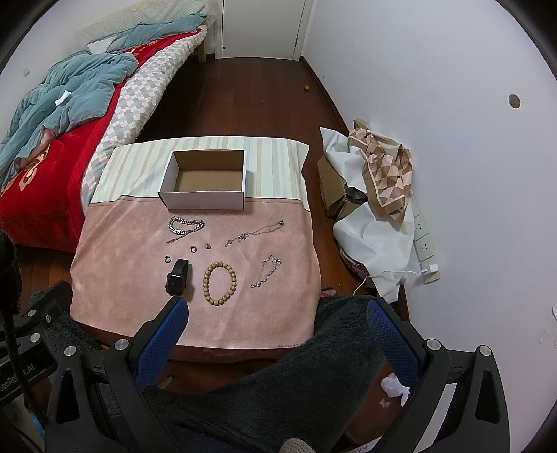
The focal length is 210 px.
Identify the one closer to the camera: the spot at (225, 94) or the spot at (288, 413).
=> The spot at (288, 413).
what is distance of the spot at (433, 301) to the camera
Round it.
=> Approx. 66 cm.
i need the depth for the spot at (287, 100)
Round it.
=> Approx. 142 cm.
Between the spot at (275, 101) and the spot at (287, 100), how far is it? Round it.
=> Approx. 10 cm.
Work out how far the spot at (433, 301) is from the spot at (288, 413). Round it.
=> Approx. 73 cm.
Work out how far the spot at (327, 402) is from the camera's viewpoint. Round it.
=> Approx. 26 cm.
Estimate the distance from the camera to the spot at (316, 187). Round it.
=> Approx. 109 cm.
